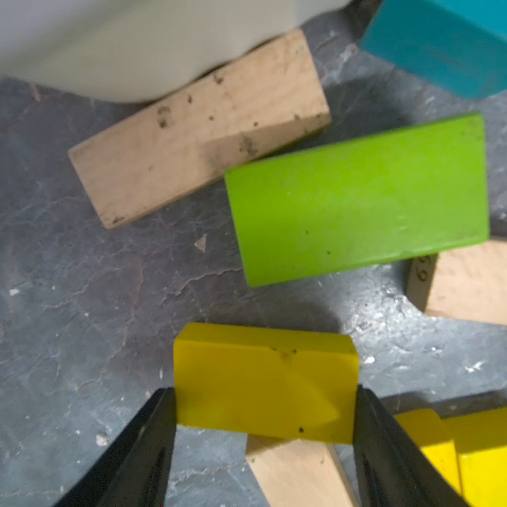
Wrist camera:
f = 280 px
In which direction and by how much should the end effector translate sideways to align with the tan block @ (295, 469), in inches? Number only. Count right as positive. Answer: 0.5
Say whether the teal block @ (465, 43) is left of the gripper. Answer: no
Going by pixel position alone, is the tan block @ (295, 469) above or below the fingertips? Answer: below
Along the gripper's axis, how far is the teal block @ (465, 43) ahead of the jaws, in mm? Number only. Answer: 16
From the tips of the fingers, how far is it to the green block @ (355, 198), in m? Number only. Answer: 0.071
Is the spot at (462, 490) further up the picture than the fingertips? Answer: no
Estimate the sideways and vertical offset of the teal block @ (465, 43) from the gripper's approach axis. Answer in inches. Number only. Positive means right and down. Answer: (1.9, -3.8)
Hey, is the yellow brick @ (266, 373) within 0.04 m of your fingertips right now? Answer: yes
